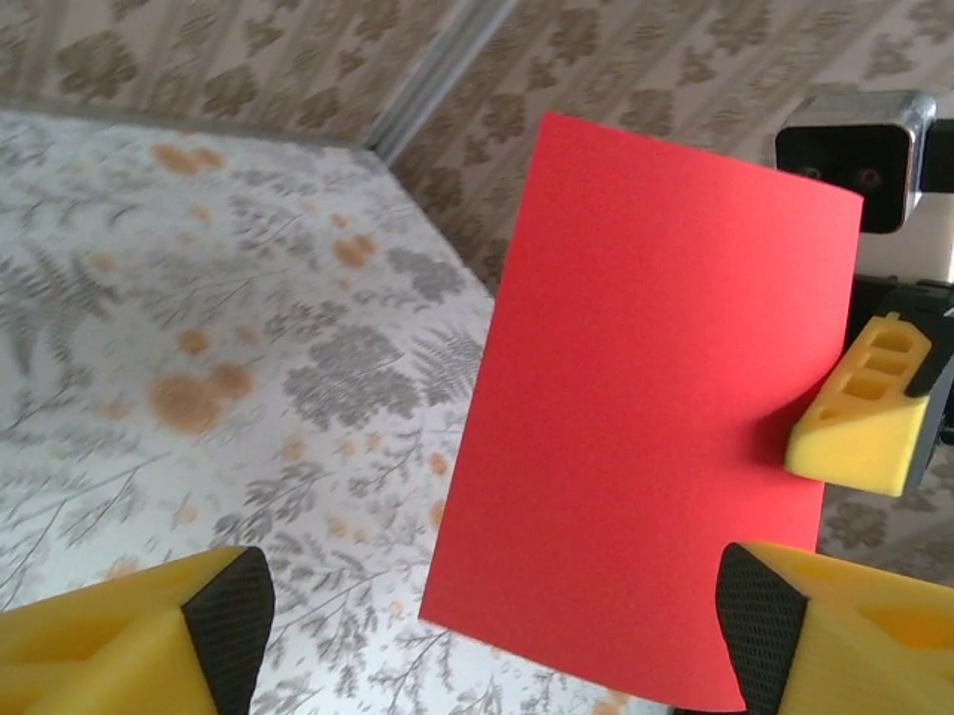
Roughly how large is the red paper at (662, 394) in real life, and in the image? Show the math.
Actual size ≈ 15.2 cm
Edges: (591, 680), (721, 158)
Apparent size = √((721 − 591)² + (680 − 158)²) = 538 px
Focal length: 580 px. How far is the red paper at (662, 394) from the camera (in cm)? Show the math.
Distance from the camera = focal length × actual size ÷ apparent size = 580 × 15.2 ÷ 538 = 16.4 cm
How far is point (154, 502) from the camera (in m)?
0.33
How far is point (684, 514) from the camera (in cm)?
16.7
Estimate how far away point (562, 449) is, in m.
0.16
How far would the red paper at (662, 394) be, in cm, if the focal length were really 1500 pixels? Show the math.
Distance from the camera = focal length × actual size ÷ apparent size = 1500 × 15.2 ÷ 538 = 42.4 cm
